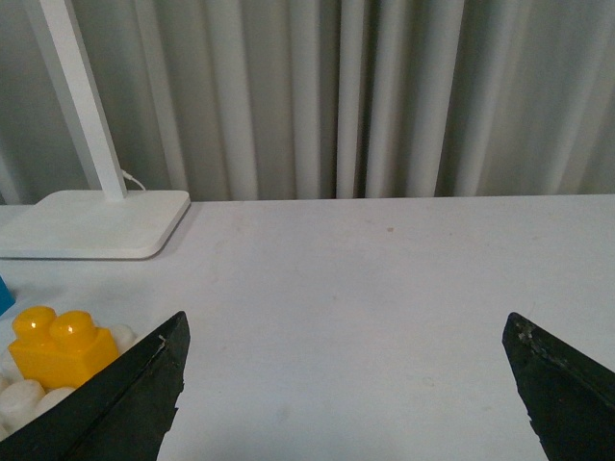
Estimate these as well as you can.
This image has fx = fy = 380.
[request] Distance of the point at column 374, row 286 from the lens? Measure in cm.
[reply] 38.8 cm
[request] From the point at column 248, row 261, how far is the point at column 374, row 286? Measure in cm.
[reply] 14.1 cm
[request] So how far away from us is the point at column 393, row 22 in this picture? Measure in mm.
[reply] 472 mm
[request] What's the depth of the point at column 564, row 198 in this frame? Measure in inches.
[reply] 22.0 in
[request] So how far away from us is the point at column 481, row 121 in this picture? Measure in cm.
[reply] 52.7 cm
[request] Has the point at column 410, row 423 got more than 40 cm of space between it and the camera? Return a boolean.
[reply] false
